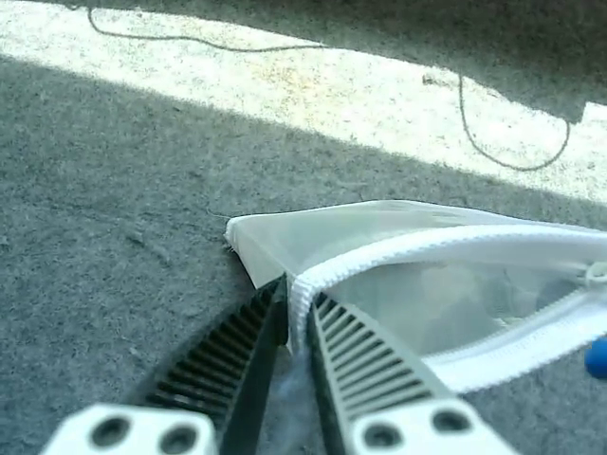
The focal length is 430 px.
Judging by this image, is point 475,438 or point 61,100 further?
point 61,100

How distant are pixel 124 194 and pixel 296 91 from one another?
15.6cm

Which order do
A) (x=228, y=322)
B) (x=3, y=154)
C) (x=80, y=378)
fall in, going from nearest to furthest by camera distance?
(x=228, y=322)
(x=80, y=378)
(x=3, y=154)

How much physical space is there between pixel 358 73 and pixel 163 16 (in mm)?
168

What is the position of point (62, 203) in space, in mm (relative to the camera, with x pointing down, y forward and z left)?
(-16, 308, 173)

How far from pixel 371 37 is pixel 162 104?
18.4cm

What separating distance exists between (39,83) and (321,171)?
0.740 feet

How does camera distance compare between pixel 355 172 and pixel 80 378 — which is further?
pixel 355 172

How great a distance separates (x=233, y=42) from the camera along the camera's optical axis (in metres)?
0.355

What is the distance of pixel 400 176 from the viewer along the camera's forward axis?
1.115 ft

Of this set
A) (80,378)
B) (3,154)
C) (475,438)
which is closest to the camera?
(475,438)

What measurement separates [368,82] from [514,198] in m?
0.151

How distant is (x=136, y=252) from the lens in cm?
30.4

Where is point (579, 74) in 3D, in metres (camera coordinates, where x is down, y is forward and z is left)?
(-0.136, 0.383, -0.246)

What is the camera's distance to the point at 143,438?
0.072m

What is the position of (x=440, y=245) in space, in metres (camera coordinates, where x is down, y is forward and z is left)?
(0.005, 0.124, -0.039)

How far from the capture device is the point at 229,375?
0.095 metres

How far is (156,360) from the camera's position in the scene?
0.946 feet

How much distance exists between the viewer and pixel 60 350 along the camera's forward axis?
284mm

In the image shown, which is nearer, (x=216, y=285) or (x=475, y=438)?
(x=475, y=438)

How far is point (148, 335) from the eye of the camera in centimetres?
29.1

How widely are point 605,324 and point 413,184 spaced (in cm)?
21.6

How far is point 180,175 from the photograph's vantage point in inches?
12.65
